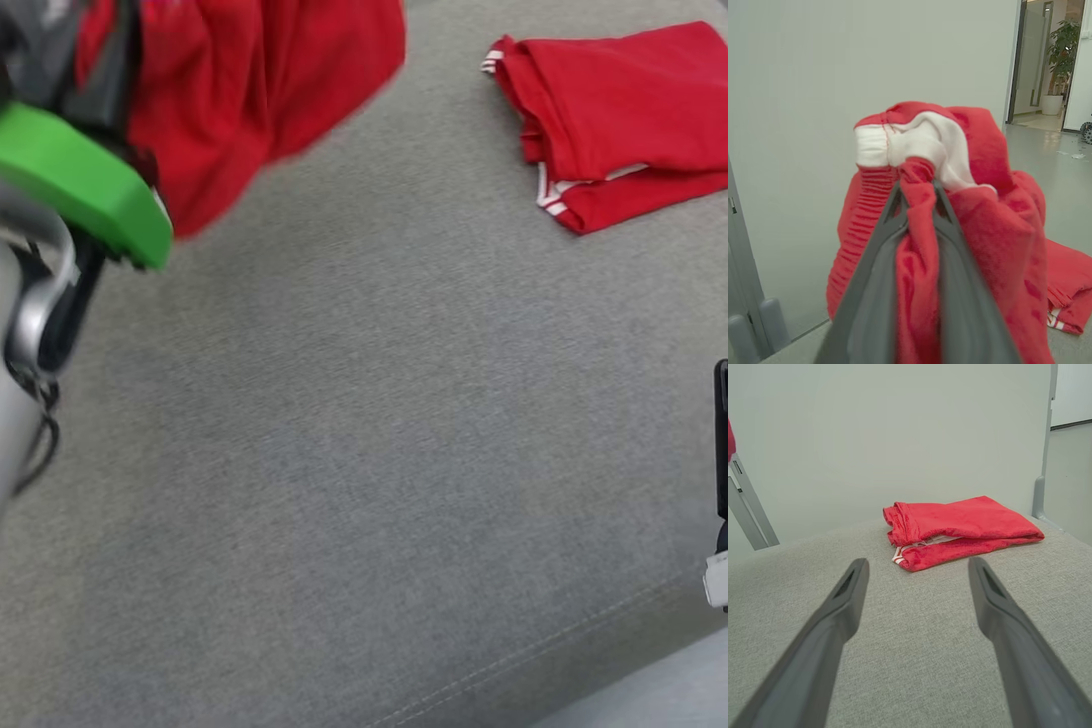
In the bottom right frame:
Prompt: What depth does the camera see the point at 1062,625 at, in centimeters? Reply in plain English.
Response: The range from the camera to the point at 1062,625 is 23.1 centimeters.

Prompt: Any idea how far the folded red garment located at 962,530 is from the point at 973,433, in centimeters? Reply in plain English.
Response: A string stretched from the folded red garment located at 962,530 to the point at 973,433 would measure 58.1 centimeters.

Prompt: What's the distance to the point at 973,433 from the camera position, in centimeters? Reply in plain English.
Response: The point at 973,433 appears at a camera distance of 79.4 centimeters.

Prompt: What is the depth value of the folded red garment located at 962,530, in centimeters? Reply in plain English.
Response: The depth of the folded red garment located at 962,530 is 33.9 centimeters.

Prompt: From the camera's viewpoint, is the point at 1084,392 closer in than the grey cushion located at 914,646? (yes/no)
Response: no

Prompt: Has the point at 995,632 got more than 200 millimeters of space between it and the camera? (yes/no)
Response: no

